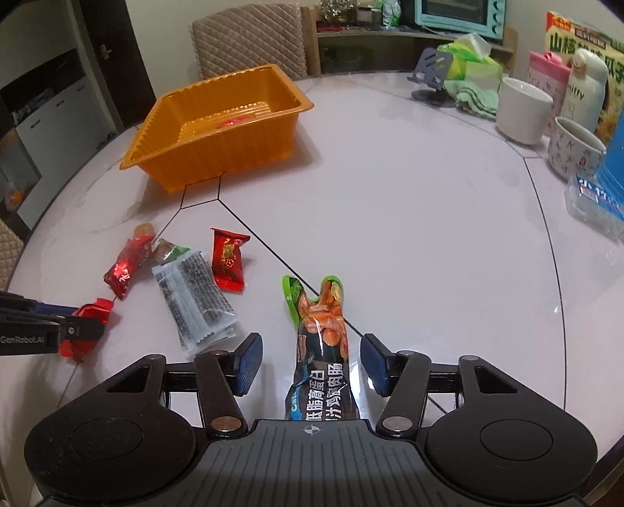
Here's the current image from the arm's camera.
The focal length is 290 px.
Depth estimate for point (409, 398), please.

0.067 m

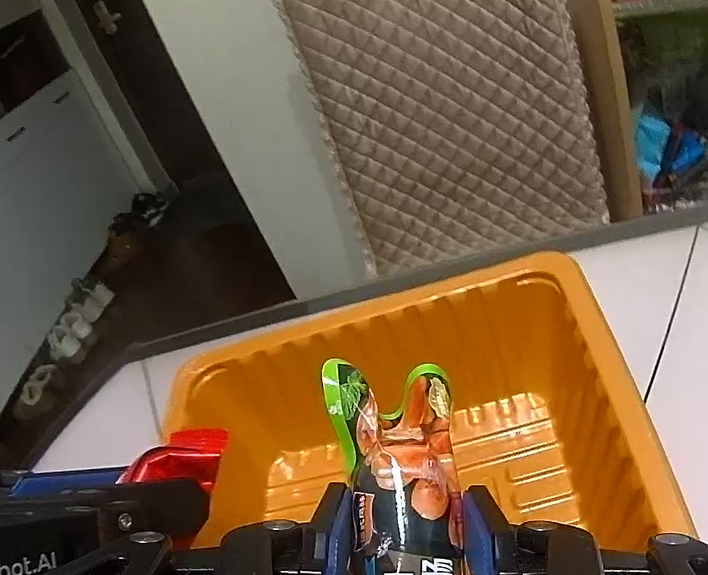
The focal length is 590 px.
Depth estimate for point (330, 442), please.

0.329 m

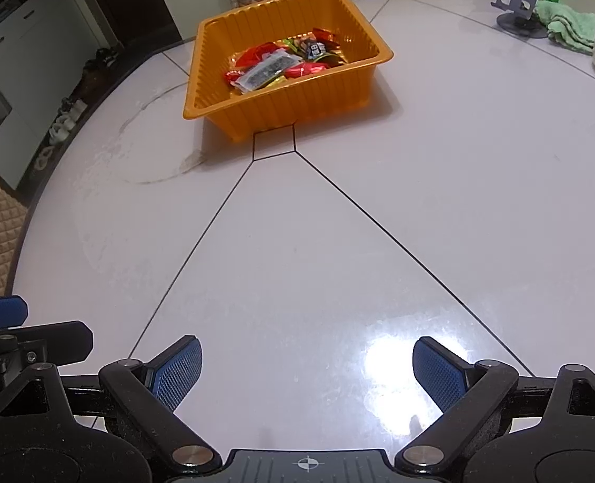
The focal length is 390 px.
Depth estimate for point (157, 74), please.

0.604 m

